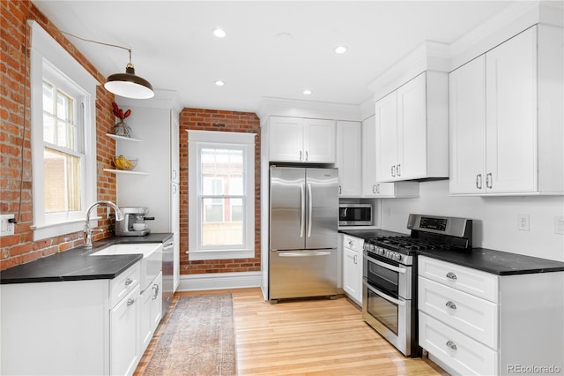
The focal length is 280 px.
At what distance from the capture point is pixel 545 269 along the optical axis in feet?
5.87

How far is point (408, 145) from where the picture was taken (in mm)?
2760

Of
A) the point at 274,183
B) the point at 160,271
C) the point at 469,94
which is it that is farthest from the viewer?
the point at 274,183

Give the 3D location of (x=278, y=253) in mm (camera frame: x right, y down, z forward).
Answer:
(-40, 851, 3664)

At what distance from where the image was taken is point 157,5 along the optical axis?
192 centimetres

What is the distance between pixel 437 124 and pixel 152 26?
2498 mm

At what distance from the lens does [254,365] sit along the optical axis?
91.6 inches

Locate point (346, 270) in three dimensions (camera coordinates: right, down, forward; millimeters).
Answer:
(857, 1090, 3738)

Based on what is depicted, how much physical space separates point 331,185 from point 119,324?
279 cm

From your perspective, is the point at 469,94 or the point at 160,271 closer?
the point at 469,94

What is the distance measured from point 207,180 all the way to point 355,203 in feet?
7.40

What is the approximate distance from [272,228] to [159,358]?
71.1 inches

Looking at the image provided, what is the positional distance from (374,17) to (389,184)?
6.22ft

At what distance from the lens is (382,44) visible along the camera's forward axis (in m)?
2.41

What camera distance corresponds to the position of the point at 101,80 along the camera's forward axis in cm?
297

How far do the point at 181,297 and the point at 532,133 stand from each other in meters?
3.99

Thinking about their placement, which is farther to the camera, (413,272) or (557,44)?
(413,272)

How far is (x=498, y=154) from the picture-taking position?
206cm

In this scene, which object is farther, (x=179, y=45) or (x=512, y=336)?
(x=179, y=45)

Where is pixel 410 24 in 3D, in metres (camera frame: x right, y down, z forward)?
(0.97, -1.23, 2.13)

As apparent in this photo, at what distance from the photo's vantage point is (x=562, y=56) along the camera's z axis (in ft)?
6.08

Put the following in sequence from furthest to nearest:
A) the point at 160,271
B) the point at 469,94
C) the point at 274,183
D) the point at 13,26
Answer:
the point at 274,183 > the point at 160,271 > the point at 469,94 > the point at 13,26

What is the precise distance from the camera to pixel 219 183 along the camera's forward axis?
423 cm
